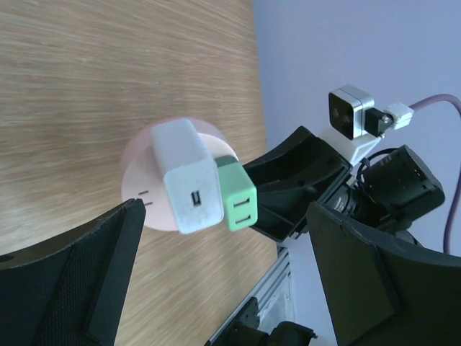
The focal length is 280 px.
Figure out the distance from the fingertips to the green plug at x=241, y=197.
A) 15 mm B) 27 mm C) 90 mm D) 49 mm
D
gripper to the white plug at x=184, y=176: go left or go right?
A) left B) right
A
How far should I advance the hand so its fingertips are level with the white plug at x=184, y=176? A rough figure will do.
20 mm.
